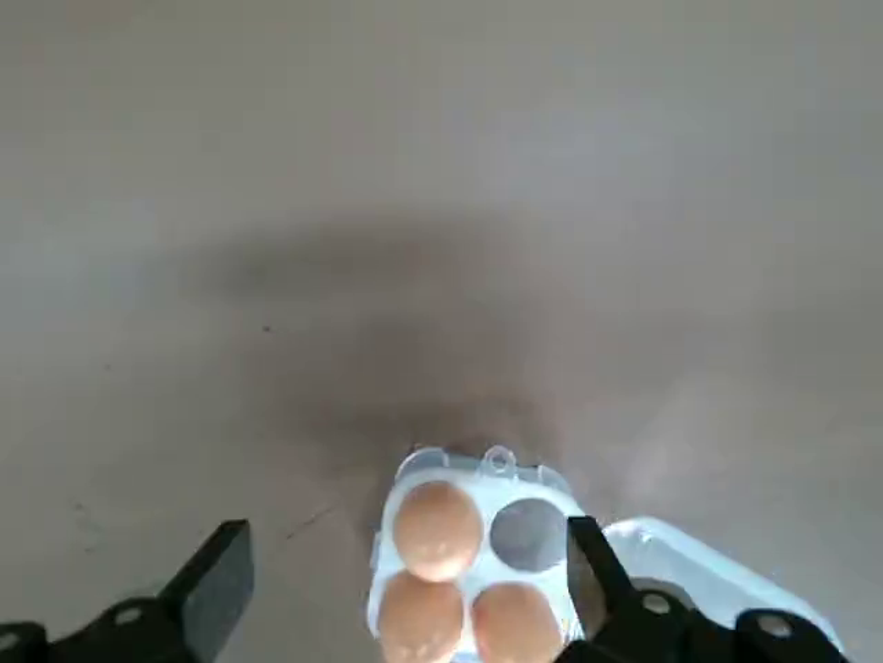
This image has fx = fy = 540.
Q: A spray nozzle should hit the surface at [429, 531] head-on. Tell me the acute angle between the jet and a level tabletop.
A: 55°
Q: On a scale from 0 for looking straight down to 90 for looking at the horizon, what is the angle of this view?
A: 11°
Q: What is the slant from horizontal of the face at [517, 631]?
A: 34°
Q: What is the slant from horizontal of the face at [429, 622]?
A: 36°
